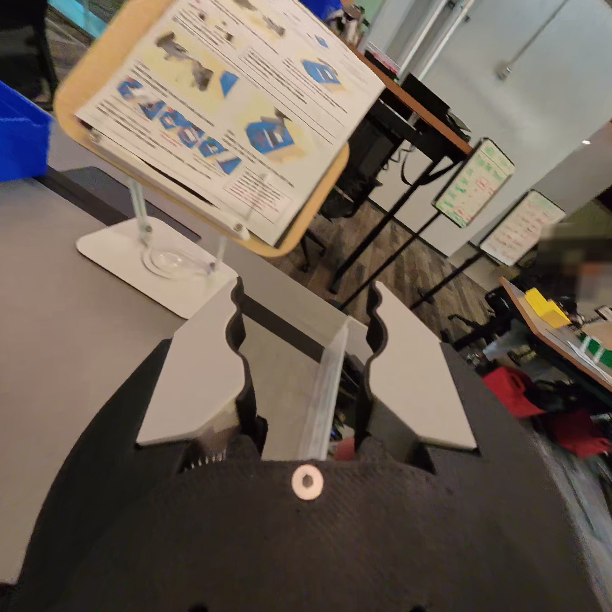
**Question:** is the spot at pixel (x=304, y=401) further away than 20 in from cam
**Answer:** nope

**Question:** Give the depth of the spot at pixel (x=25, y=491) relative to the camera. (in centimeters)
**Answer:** 23.0 cm

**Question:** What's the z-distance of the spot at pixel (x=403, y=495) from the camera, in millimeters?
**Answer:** 48 mm

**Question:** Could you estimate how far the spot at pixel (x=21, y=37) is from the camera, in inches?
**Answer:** 37.6 in

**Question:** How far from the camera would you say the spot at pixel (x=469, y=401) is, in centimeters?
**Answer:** 7.0 cm

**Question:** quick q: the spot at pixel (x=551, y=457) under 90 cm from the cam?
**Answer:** nope

